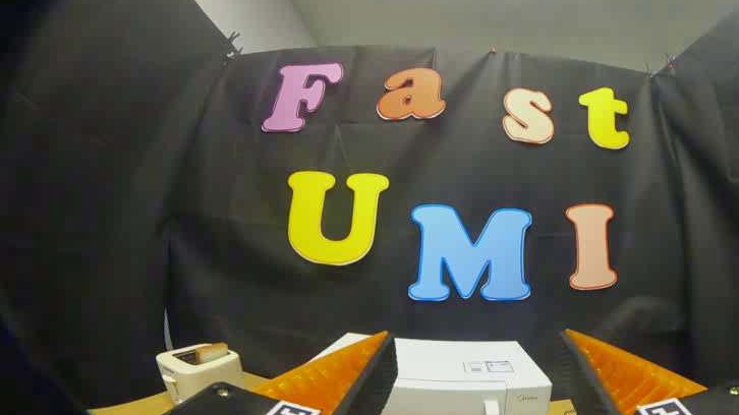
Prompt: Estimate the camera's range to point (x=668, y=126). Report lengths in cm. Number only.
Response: 76.8

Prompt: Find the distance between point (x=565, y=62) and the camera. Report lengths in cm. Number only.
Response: 100.5

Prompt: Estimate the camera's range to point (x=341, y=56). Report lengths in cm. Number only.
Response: 117.0

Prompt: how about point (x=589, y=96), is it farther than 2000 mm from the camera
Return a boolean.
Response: false

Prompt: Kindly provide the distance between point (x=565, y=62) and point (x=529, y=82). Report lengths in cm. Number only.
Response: 22.0

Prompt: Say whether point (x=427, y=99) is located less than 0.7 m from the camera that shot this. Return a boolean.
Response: false

